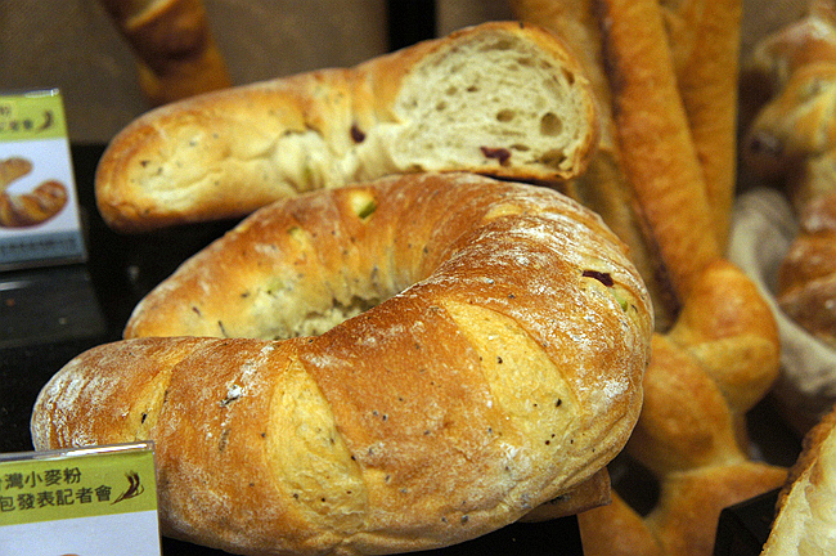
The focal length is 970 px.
Distance of the golden brown bread near [355, 130] from the lens, in cm?
46.7
In this picture, how far from the camera is the spot at [369, 219], in cm?
41.4
I want the one farther from the camera, the spot at [500, 292] or the spot at [599, 10].
spot at [599, 10]
How far is it from the spot at [552, 162] over to the golden brown bread near [355, 130], in cm?
9.8
Range to the spot at [552, 162], in cm?
43.1
Q: distance between the spot at [599, 10] and the spot at [369, 219], in cm?
15.4
